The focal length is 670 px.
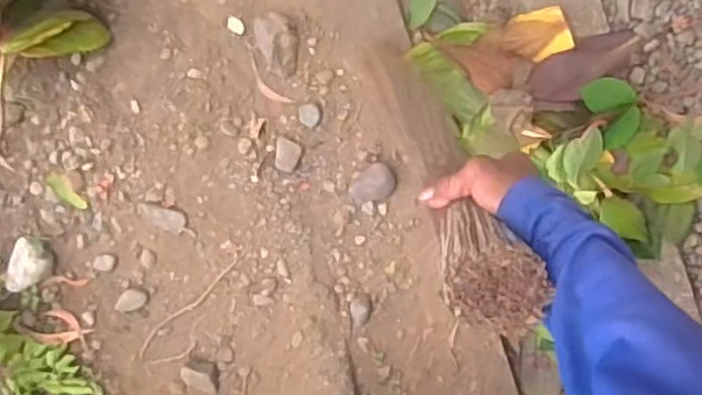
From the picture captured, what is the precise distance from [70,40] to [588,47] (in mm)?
924

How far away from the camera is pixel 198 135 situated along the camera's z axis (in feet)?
4.201

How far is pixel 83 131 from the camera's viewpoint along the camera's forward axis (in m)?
1.331

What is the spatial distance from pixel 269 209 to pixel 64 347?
19.50 inches

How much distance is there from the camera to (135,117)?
130.5cm

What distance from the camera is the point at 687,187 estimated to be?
102.6 cm

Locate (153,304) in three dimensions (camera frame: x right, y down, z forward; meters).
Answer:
(-0.378, 0.205, 1.283)

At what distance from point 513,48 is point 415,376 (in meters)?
0.586

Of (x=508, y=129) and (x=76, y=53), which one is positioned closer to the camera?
(x=508, y=129)

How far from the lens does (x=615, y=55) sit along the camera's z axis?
106.2 cm

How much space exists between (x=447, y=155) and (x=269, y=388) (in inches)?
28.45

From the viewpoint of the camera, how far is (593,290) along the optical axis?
1.397 ft

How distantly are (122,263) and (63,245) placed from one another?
13.3 centimetres

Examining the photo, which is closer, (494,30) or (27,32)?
(494,30)

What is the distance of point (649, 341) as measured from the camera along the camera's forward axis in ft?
1.217

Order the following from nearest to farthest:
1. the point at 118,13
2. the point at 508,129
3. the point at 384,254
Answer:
the point at 508,129 < the point at 384,254 < the point at 118,13

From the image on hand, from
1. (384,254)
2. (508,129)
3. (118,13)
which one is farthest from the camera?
(118,13)

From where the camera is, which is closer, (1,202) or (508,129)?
(508,129)

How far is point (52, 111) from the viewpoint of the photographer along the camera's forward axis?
4.433ft

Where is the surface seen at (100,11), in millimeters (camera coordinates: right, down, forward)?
(-487, -362, 1322)

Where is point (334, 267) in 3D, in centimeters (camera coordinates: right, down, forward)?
(-2.9, 12.6, 120.1)

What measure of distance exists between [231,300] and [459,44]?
24.08 inches

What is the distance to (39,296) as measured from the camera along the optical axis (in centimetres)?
133.0
